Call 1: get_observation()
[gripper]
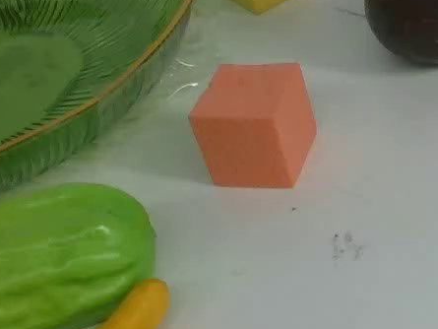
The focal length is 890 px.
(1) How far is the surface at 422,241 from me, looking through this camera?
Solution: Depth: 305 millimeters.
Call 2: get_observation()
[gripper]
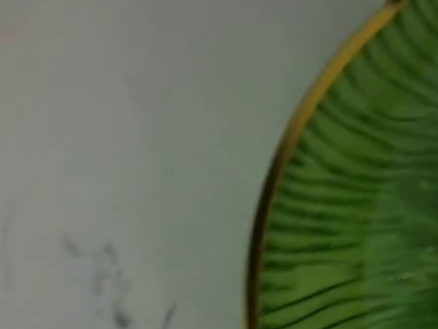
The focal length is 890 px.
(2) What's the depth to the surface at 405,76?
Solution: That's 206 millimeters.
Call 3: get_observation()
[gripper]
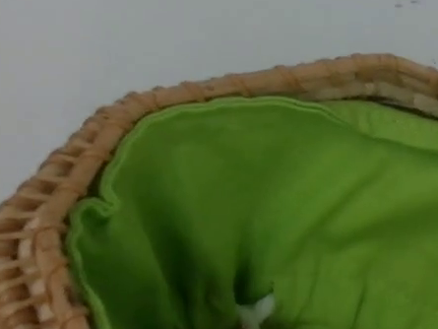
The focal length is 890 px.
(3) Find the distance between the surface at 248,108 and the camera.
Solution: That's 246 millimeters.
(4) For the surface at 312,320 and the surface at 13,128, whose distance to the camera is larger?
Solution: I'd go with the surface at 13,128.
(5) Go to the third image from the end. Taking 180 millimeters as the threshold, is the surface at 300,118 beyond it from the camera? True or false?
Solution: True
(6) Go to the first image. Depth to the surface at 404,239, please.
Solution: Approximately 309 millimeters.
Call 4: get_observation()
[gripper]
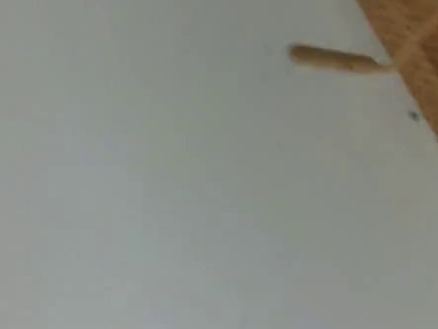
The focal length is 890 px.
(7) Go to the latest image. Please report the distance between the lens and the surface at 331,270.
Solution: Approximately 381 millimeters.
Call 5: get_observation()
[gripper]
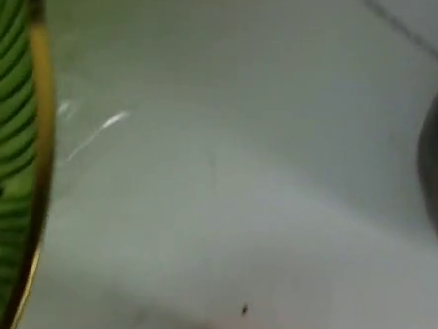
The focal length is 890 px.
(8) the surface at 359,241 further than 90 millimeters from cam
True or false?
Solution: True
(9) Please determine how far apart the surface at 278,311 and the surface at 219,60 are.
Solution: Estimated: 66 millimeters.
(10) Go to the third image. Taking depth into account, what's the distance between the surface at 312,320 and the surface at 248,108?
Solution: They're about 80 millimeters apart.
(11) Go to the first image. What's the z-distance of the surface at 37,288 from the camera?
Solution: Around 296 millimeters.
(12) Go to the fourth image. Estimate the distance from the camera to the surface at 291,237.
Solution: Its depth is about 388 millimeters.
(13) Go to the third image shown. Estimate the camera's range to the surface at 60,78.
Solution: The depth is 446 millimeters.
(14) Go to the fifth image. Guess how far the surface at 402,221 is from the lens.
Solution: Depth: 218 millimeters.
